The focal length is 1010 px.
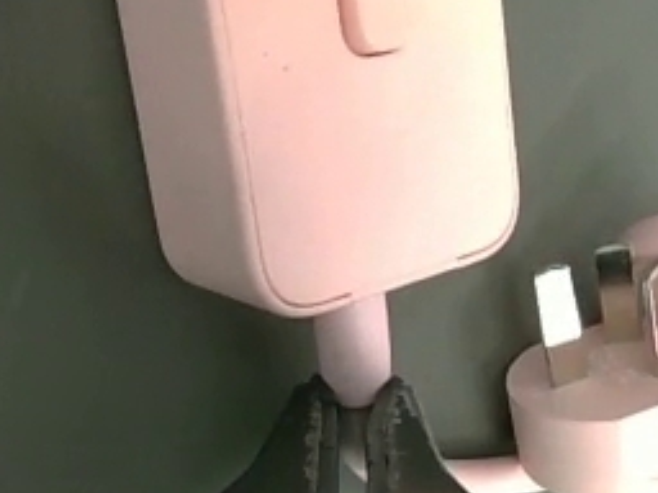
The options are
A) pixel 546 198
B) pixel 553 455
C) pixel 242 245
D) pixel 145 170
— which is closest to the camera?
pixel 242 245

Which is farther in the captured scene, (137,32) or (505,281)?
(505,281)

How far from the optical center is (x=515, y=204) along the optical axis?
0.451ft

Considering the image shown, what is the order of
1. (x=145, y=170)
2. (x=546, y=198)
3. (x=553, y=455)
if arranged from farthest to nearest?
(x=546, y=198) → (x=553, y=455) → (x=145, y=170)

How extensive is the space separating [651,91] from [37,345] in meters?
0.129

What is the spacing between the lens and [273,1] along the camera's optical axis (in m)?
0.111

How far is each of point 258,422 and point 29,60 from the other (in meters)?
0.061

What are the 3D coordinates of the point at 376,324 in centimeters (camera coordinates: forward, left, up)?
(13.5, -0.6, -1.1)

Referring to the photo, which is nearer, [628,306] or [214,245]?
[214,245]

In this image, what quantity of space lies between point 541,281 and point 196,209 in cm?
7.2

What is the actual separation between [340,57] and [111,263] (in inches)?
1.68

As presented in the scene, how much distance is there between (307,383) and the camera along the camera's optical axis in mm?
143

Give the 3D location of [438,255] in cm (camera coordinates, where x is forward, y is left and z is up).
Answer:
(13.0, -1.4, -0.1)

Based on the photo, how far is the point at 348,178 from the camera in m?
0.121

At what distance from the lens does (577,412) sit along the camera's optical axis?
0.157m

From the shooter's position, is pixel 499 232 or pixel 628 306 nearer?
pixel 499 232

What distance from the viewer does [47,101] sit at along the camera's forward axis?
0.128 meters

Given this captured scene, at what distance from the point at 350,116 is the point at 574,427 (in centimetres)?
6.7

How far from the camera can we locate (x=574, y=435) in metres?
0.156

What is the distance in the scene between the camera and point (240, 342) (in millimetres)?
148

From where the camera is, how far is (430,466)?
0.108 m

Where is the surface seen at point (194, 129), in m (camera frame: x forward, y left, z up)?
(0.118, 0.016, 0.014)
